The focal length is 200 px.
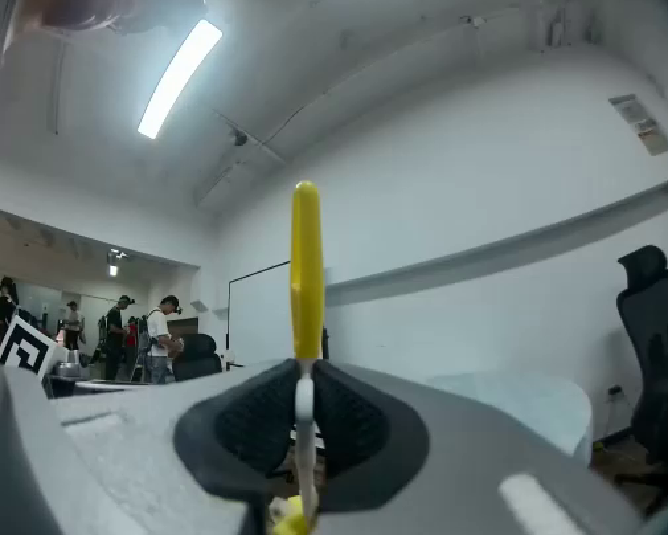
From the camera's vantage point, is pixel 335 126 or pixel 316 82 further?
pixel 335 126

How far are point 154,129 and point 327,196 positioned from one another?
76.34 inches

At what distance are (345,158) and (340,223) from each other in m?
0.756

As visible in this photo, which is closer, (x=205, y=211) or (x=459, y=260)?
(x=459, y=260)

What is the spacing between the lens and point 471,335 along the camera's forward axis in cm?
125.1

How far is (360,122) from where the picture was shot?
1.960m

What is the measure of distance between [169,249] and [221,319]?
137.2cm

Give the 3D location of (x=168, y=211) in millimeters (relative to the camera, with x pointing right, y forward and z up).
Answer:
(-2626, 2483, 902)

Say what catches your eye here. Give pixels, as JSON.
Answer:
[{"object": "brush", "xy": [307, 256]}]

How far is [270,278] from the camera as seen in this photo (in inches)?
74.90

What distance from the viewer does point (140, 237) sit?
2.078m

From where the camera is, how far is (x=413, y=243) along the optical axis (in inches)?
57.37

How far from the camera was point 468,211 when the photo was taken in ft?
4.206

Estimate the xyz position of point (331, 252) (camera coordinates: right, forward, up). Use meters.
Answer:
(-0.023, 1.827, 0.139)

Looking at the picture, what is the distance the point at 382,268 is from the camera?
1542 mm

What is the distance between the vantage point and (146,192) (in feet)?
7.122

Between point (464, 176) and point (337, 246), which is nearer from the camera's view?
point (464, 176)

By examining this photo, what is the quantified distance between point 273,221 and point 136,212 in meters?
2.154
